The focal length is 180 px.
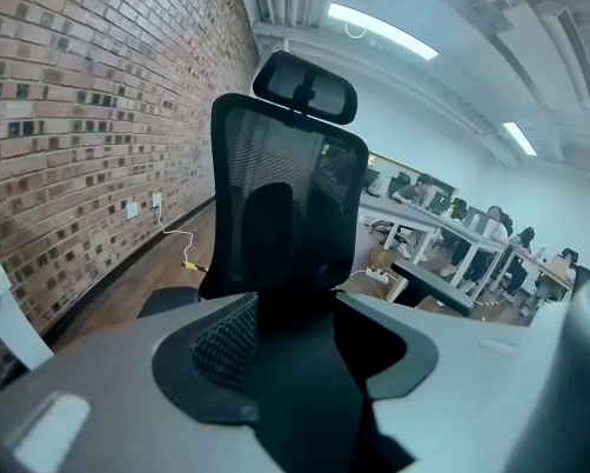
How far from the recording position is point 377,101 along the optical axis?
2.21 m

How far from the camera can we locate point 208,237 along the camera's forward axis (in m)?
1.51

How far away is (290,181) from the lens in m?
0.46

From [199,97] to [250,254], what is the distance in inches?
58.00

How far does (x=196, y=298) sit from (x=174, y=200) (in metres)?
1.41

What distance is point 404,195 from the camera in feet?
7.44

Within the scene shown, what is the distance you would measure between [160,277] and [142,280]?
11.0 cm

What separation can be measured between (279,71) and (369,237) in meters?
2.57

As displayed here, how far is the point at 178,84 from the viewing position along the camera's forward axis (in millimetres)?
767

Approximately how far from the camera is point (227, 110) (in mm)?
353

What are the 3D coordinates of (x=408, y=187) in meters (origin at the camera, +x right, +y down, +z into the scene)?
(1.667, -0.671, 2.257)

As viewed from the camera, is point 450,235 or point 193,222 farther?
point 450,235

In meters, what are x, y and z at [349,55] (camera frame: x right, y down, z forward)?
(0.689, -2.181, 1.443)

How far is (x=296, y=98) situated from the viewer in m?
0.44

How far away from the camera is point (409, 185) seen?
7.852 feet

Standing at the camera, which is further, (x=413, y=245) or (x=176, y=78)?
(x=413, y=245)

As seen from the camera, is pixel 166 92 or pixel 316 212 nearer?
pixel 316 212

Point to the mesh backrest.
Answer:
(281, 207)
